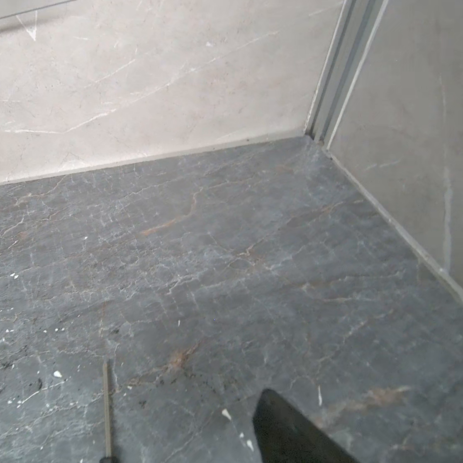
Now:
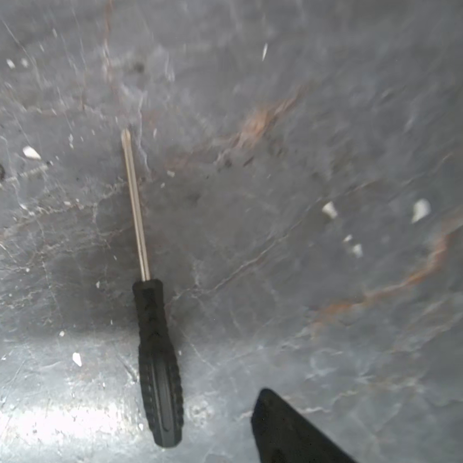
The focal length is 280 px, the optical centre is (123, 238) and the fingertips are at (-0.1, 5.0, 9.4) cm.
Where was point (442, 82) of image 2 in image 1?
[279, 337]
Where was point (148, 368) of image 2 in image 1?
out of view
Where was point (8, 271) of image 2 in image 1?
[30, 448]
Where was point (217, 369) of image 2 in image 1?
out of view
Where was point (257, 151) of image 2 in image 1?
[178, 375]
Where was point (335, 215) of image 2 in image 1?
[230, 418]
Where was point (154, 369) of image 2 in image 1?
out of view
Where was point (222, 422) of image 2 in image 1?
out of view
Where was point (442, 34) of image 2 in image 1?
[272, 313]
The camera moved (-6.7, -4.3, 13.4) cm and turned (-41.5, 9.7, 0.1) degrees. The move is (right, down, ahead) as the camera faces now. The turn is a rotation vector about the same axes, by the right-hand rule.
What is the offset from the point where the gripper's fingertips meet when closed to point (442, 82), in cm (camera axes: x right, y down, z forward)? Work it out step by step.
Same point in image 1: (279, 337)
Lens distortion: small
Without the rotation = (279, 337) rotated by (41.5, -9.7, -0.1) degrees = (222, 124)
Disparity in x = 222 − 442 = -220 px
Pixels from centre = 222 − 123 = 99 px
Depth = (focal length × move right − pixels from centre × move ahead) / disparity = (280 × (-6.7) − 99 × 13.4) / (-220) = (-1876 − 1326.6) / (-220) = -3202.6 / (-220) = 14.6 cm
Right of the camera ≈ 16.7 cm
Down from the camera ≈ -7.6 cm
From the fingertips = (right, down, depth) − fingertips = (16.7, -7.6, 14.6) − (-0.1, 5.0, 9.4) = (16.8, -12.6, 5.2) cm
Between the fingers? no
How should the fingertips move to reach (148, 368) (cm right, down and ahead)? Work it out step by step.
Same point in image 1: out of view, so can't triangulate
Estimated depth ≈ 13.2 cm
Right of the camera ≈ 1.2 cm
Down from the camera ≈ 5.7 cm
From the fingertips = (right, down, depth) − fingertips = (1.2, 5.7, 13.2) − (-0.1, 5.0, 9.4) = (1.3, 0.7, 3.8) cm
Between the fingers? no
